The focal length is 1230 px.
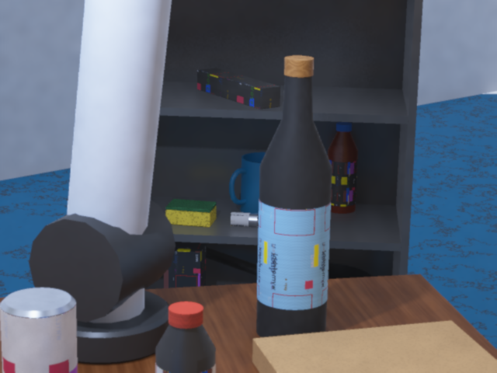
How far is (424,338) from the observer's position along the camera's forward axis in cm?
126.6

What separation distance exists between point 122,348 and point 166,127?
4.048 ft

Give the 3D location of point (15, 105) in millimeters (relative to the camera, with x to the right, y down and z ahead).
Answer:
(-818, -285, 4341)

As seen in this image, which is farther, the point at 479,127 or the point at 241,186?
the point at 479,127

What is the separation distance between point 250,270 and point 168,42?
473 mm

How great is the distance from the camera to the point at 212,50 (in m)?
2.401

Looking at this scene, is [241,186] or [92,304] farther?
[241,186]

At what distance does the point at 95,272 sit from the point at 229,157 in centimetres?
124.0

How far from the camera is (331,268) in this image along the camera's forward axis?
8.128 ft

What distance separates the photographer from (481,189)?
4.368 m

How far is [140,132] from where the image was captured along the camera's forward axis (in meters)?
1.216

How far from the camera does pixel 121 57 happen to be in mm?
1184

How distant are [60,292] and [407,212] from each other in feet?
3.906

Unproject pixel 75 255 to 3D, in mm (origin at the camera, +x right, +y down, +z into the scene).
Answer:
(-173, 69, 1234)

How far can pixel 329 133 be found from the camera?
2.427m

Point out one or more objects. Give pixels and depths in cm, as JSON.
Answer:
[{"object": "bottle", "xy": [185, 342], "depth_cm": 105.7}]

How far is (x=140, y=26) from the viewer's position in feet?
3.864

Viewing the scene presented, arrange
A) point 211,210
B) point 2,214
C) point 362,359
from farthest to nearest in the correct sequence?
1. point 2,214
2. point 211,210
3. point 362,359
